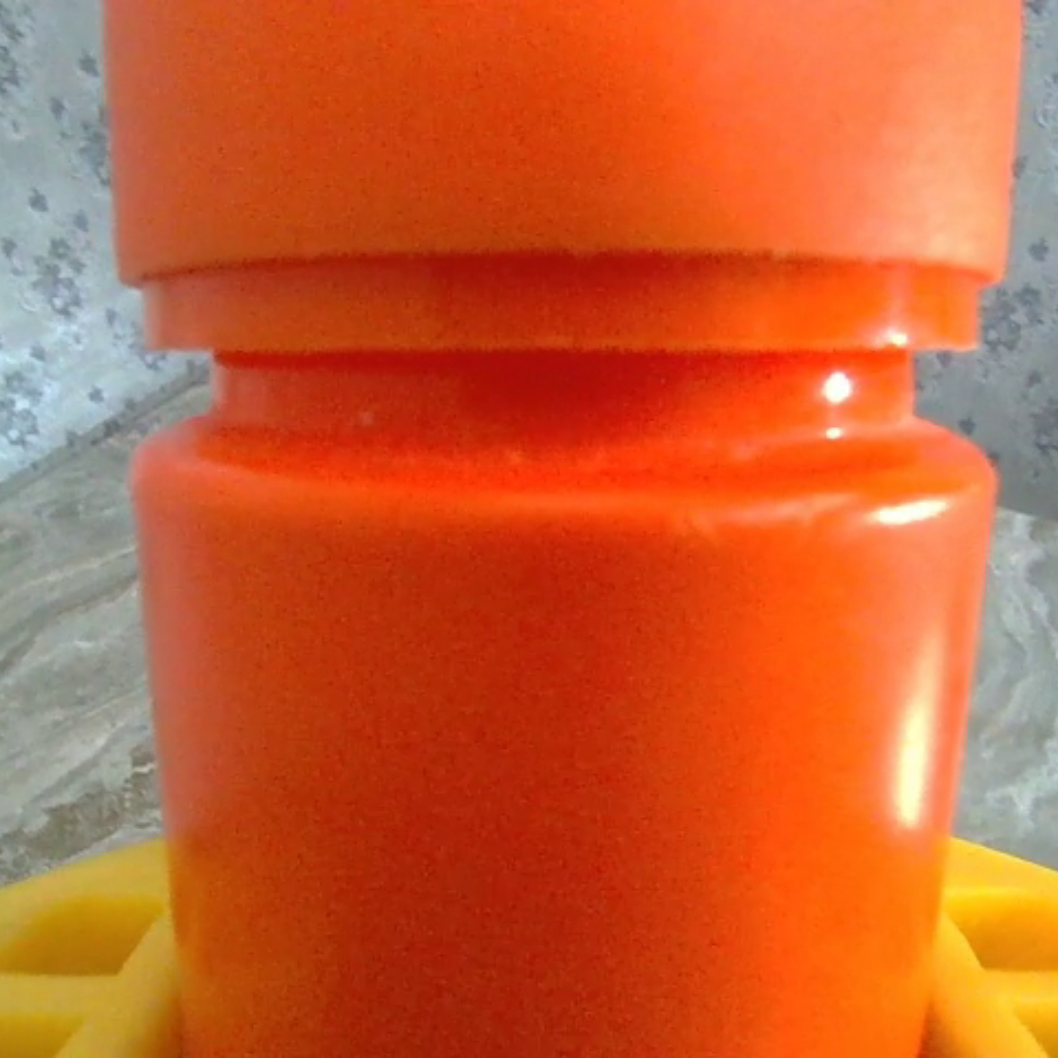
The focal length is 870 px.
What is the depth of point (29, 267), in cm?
51.4
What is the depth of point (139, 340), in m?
0.609
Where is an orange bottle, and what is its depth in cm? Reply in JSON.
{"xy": [563, 545], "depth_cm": 4.3}
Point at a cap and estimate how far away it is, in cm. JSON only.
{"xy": [386, 175], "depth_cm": 4.1}
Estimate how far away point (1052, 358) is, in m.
0.576
